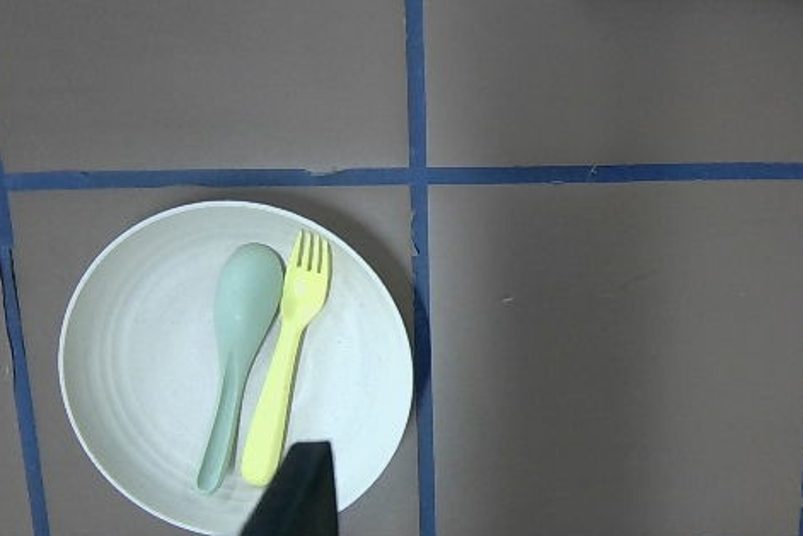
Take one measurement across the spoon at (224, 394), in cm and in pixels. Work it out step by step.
Actual size ~ 15.4 cm
Endpoints: (204, 490), (258, 245)
Apparent size = sqrt((258 - 204)**2 + (490 - 245)**2) = 251 px
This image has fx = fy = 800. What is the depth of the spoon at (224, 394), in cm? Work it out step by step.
Depth = focal length * actual size / apparent size = 800 * 15.4 / 251 = 49.1 cm
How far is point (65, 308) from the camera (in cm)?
46.3
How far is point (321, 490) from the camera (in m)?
0.135
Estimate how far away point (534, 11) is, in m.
0.435
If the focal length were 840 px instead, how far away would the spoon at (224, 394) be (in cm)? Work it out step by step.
Depth = focal length * actual size / apparent size = 840 * 15.4 / 251 = 51.5 cm
